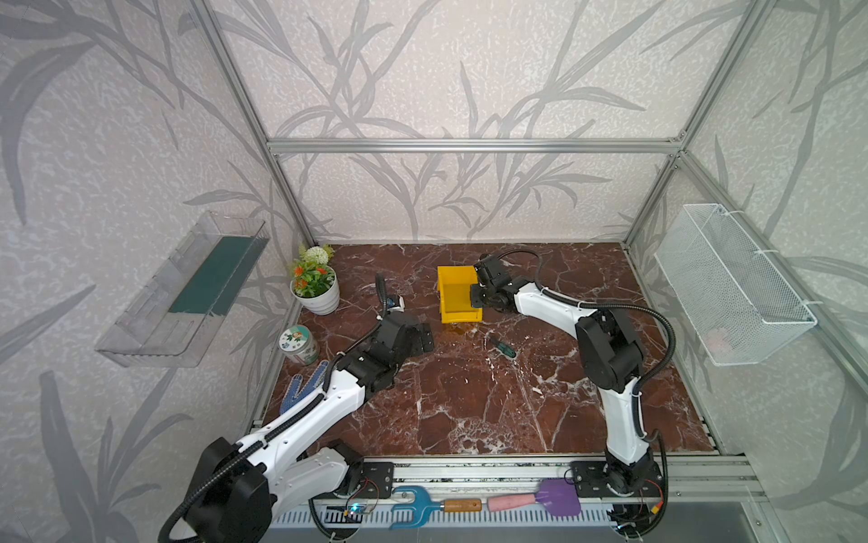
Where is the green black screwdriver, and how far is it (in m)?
(507, 348), 0.943 m
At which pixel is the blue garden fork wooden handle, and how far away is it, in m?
(422, 507), 0.702 m
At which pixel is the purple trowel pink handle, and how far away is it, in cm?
(559, 497), 72.8 cm
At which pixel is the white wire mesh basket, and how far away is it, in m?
(755, 319), 0.616 m
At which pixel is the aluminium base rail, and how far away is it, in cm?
(428, 487), 75.3 cm
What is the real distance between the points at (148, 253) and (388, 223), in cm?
69.2
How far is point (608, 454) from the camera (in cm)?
67.6
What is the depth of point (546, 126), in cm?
94.6
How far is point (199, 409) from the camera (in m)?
0.74
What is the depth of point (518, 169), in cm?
106.0
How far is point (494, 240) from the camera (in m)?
1.27
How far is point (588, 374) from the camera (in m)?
0.58
